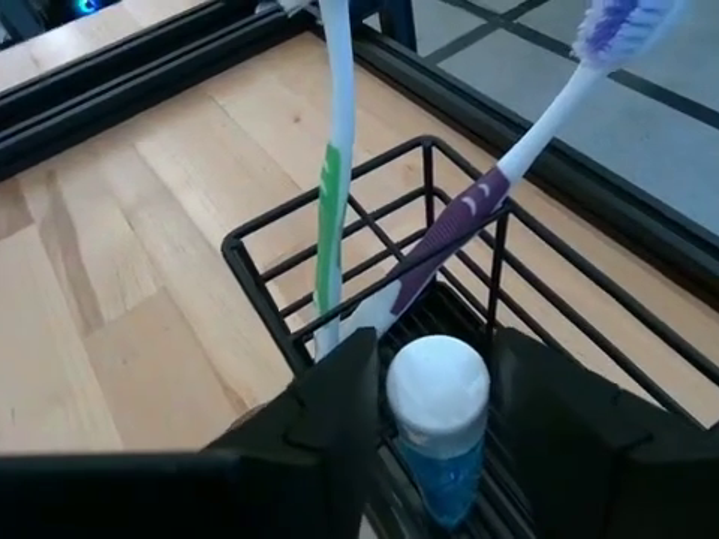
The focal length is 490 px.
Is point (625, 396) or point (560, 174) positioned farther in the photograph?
point (560, 174)

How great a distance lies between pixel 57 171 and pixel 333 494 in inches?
14.04

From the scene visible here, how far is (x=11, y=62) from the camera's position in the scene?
43.7 cm

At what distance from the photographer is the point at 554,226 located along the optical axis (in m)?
0.244

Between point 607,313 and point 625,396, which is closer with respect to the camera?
point 625,396

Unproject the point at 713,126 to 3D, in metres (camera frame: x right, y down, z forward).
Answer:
(1.063, -0.429, 1.364)

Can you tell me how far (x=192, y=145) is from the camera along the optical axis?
1.097 ft

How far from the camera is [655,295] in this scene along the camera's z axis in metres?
0.212

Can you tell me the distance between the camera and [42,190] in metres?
0.332

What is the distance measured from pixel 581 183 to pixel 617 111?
148.1 centimetres

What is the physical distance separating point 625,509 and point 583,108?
5.532 feet

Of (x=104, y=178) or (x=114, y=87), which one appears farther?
(x=114, y=87)

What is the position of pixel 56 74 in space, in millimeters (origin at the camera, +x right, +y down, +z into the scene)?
(-227, -147, 379)

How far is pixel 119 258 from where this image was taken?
28.5cm

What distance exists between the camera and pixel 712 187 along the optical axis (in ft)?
4.073

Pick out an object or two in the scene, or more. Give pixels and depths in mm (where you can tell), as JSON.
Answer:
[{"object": "white-capped teal tube", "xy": [436, 427], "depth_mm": 101}, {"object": "toothbrushing station", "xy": [517, 324]}]

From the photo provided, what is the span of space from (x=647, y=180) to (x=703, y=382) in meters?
1.324

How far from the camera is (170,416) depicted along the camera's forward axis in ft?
0.731
